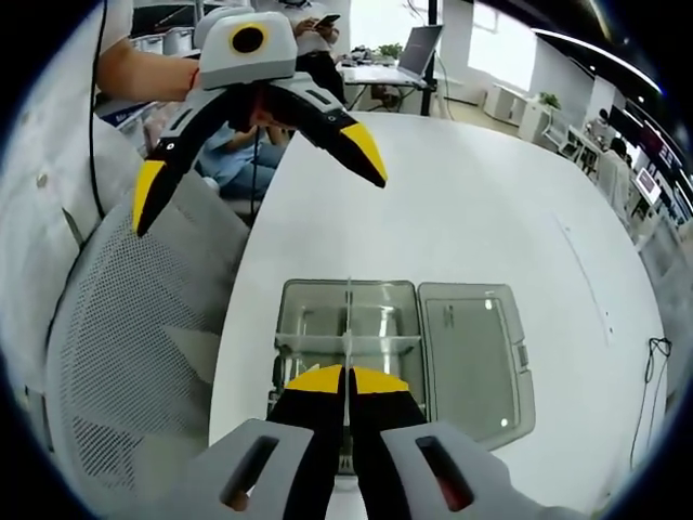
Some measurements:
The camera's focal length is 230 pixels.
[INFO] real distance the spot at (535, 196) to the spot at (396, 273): 40 centimeters
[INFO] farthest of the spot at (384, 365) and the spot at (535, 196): the spot at (535, 196)
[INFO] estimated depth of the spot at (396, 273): 26 centimeters
